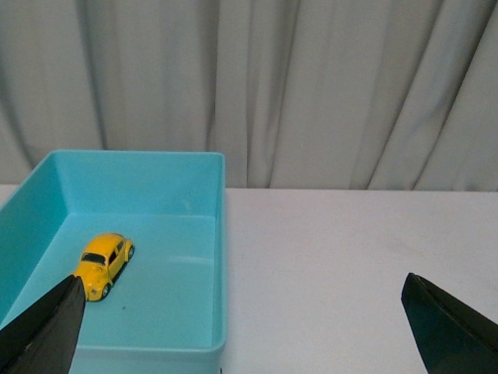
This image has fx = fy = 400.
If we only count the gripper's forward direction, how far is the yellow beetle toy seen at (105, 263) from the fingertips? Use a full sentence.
The approach-axis offset between the TCP and the yellow beetle toy seen at (105, 263) is 0.259 m.
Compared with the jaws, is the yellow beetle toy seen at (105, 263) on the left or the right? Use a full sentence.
To center on the yellow beetle toy seen at (105, 263), the arm must translate left.
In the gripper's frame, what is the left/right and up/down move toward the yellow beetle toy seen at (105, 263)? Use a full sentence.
To center the yellow beetle toy seen at (105, 263) on the tool axis, the gripper moves 0.113 m to the left and 0.210 m down.
